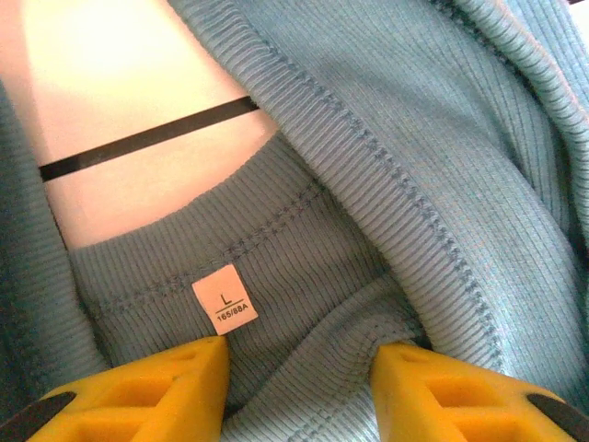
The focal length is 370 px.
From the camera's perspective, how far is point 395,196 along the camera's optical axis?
81 mm

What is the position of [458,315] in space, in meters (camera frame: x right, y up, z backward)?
(0.037, -0.021, -0.081)

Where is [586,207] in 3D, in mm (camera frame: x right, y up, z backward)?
(76, 4, -93)

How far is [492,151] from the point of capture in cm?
8.6

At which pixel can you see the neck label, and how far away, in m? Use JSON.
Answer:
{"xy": [225, 298], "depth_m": 0.088}

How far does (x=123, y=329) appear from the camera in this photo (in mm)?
89

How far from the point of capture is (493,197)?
0.280 feet

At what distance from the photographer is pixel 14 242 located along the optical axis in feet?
0.28

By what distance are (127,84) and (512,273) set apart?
10.4cm

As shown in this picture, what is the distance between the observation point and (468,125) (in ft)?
0.29

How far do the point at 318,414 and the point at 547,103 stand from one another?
0.09m

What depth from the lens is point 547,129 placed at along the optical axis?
3.53 inches

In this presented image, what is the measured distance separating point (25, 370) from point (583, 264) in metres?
0.14

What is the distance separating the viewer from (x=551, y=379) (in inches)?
3.61

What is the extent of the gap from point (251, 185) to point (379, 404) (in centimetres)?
6.1
